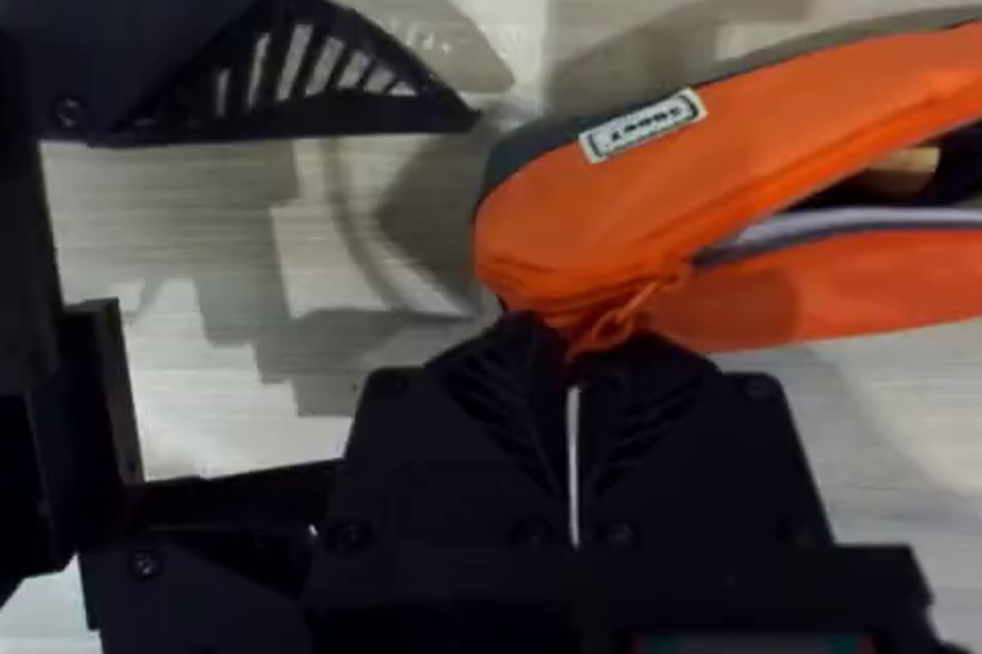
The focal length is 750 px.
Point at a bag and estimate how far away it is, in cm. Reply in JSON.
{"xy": [703, 217], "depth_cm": 19.1}
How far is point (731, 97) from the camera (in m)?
0.21
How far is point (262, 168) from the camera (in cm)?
27.5
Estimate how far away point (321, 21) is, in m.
0.17
